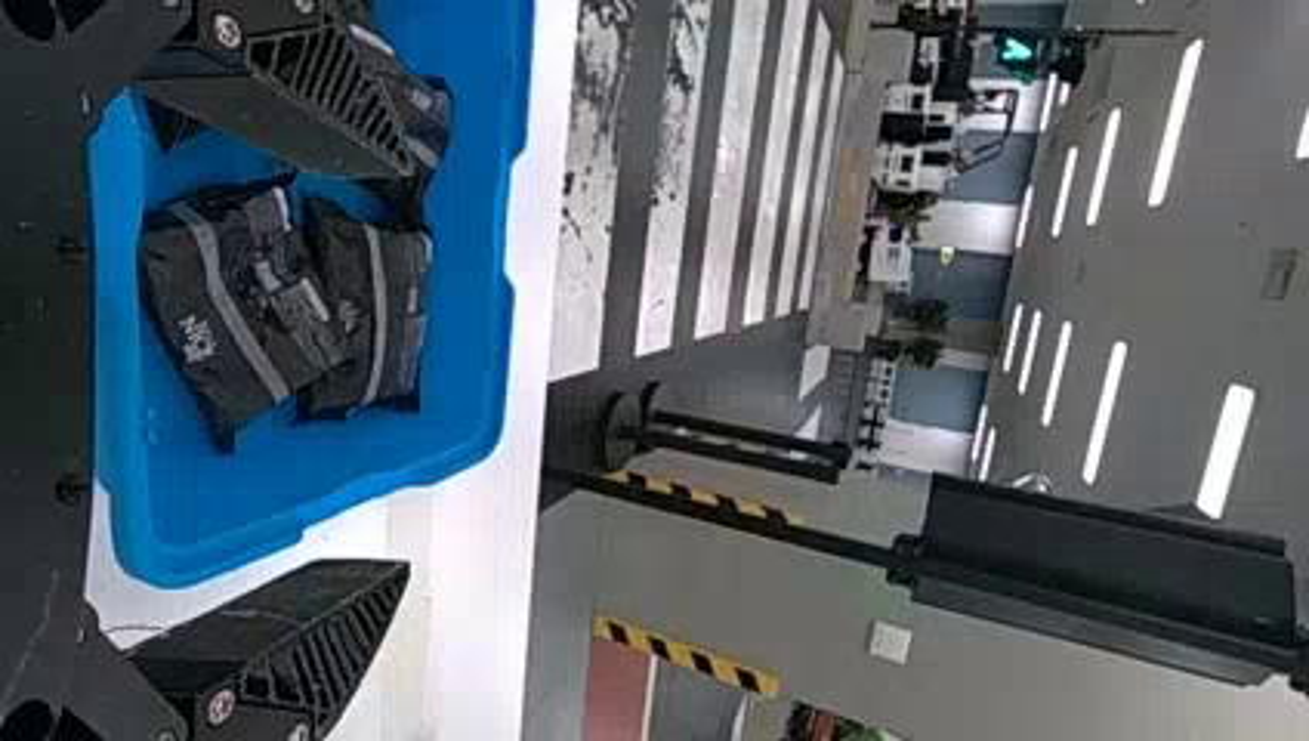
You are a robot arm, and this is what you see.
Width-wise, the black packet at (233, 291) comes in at 7 cm.
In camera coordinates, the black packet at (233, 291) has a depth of 32 cm.
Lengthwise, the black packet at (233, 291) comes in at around 10 cm.
